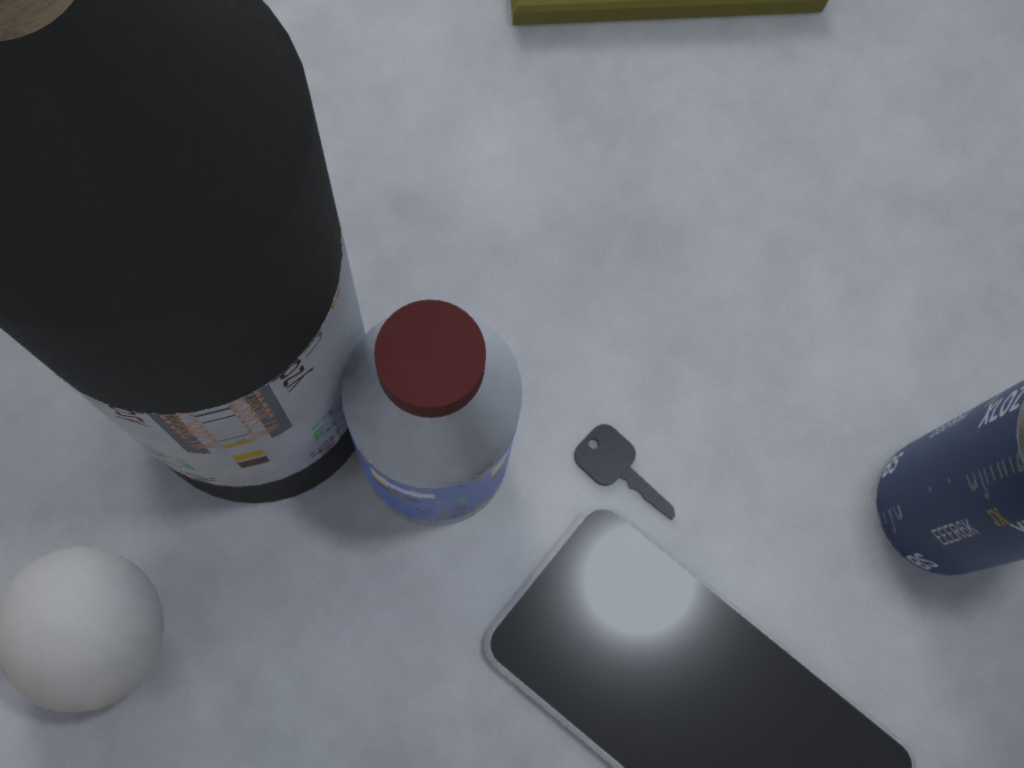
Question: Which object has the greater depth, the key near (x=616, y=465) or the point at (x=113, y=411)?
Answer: key near (x=616, y=465)

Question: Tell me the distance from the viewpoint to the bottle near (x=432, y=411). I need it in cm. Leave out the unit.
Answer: 34.7

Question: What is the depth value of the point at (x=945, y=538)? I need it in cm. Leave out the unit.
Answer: 43.9

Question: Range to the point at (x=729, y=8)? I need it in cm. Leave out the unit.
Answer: 53.1

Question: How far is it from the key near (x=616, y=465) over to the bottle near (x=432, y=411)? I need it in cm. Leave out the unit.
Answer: 15.6

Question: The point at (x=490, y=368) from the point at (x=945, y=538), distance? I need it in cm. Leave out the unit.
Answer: 17.8

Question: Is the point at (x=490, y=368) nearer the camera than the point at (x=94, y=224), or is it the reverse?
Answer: point at (x=94, y=224)

